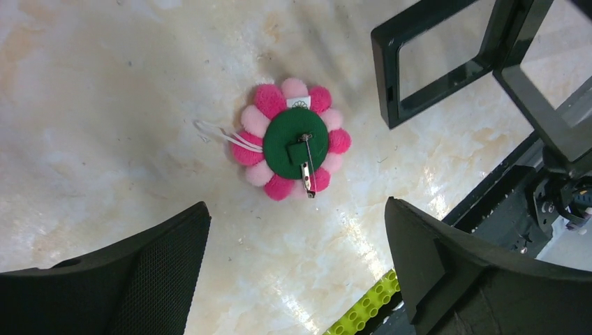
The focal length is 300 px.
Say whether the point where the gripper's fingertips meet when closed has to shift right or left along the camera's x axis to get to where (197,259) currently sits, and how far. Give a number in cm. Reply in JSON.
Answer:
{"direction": "left", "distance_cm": 4.3}

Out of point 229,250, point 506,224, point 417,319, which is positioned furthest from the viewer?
point 506,224

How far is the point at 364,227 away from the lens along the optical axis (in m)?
0.231

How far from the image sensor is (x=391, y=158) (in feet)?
0.744

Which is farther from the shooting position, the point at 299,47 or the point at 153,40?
the point at 299,47

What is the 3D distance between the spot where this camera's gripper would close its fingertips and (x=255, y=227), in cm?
5.2

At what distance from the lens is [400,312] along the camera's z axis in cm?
27.1

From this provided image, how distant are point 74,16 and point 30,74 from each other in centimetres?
3.1

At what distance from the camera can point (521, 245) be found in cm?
33.0

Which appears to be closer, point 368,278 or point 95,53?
point 95,53

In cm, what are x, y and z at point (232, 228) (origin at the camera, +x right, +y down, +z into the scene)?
(-4.1, 3.7, 18.2)

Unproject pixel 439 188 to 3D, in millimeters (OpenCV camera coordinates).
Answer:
(120, 18, 260)

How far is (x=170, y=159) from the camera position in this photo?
15.7 centimetres

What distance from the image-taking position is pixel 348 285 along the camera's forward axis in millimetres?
237

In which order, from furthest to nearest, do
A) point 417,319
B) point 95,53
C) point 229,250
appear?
point 229,250, point 95,53, point 417,319

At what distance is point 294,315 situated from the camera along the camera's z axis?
0.219 meters

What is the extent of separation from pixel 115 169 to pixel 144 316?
88 mm

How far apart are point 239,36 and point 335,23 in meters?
0.061

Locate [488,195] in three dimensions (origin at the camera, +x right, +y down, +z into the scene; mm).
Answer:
(193, 29, 309)

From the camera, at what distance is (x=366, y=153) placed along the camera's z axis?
21.5 centimetres

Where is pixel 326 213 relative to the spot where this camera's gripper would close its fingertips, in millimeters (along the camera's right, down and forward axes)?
(18, 13, 62)

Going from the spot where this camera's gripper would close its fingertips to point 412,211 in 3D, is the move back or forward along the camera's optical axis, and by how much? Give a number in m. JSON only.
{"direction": "back", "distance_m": 0.021}

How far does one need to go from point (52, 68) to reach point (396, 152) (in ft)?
0.681

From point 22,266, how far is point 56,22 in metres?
0.111

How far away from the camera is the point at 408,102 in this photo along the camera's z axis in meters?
0.166

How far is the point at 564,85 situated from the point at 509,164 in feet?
0.337

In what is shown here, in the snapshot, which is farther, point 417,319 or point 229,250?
point 229,250
